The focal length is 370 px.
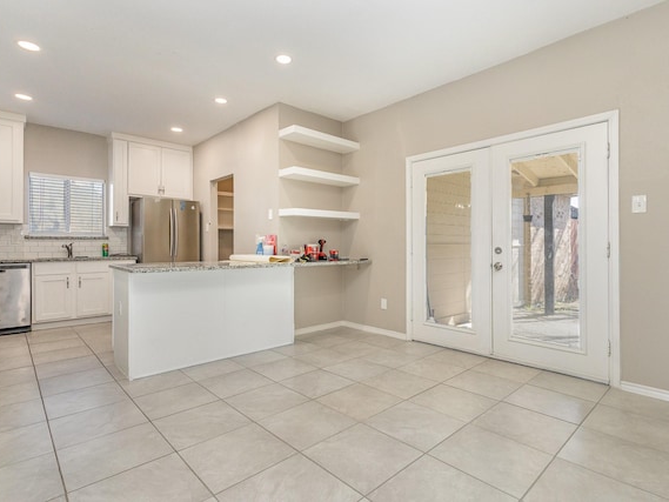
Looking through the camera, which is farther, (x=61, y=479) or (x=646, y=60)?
(x=646, y=60)

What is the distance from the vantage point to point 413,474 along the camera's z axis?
67.7 inches

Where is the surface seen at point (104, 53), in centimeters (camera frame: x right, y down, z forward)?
(-199, -171, 322)

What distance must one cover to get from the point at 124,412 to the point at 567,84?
13.3 ft

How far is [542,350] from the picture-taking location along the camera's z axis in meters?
3.14

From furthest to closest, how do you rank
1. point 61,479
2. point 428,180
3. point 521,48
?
point 428,180, point 521,48, point 61,479

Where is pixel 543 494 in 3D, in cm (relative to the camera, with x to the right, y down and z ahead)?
(90, 104, 157)

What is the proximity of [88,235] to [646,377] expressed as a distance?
6.68 metres

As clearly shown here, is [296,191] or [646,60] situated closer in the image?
[646,60]

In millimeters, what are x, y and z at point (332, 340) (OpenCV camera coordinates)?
(-24, 1013, 4188)

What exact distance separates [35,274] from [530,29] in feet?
19.5

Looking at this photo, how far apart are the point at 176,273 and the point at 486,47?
3.26 metres

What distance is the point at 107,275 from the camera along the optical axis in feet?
17.1

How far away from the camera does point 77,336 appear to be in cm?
444

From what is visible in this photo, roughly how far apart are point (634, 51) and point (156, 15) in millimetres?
3477

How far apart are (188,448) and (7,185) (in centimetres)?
466

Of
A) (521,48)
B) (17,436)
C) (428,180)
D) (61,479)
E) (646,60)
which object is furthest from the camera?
(428,180)

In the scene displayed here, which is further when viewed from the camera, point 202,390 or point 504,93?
point 504,93

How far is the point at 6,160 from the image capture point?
15.2 feet

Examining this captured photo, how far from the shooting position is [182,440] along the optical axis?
203cm

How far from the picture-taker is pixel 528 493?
1578 mm

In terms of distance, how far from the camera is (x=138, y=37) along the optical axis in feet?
9.81

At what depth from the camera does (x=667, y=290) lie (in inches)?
98.6
